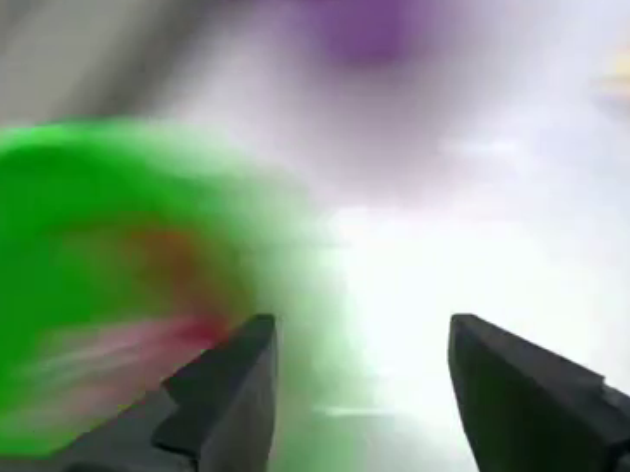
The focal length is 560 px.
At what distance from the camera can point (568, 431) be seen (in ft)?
0.216

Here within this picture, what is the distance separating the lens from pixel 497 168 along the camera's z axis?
12.04 inches

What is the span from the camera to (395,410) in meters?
0.264

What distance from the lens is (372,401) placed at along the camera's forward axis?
266 millimetres

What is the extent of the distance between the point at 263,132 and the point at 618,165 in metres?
0.195

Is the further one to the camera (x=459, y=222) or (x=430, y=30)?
(x=430, y=30)

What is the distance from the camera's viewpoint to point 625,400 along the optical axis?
6.9cm

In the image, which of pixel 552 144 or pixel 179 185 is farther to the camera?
pixel 552 144

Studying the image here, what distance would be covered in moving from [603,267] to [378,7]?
0.570 feet

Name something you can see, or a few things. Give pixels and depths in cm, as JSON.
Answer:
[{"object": "green bucket", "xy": [18, 280], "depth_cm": 22.5}]

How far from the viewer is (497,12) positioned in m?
0.342

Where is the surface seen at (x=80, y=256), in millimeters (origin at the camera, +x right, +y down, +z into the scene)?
(-95, 9, 227)

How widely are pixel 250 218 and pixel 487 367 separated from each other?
225mm

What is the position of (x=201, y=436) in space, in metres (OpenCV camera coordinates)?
(-0.013, 0.022, 0.062)

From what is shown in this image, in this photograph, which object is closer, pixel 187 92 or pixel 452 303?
pixel 452 303

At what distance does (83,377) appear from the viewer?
253 mm

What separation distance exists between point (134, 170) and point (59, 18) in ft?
0.822

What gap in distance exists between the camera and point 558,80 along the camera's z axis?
323 millimetres
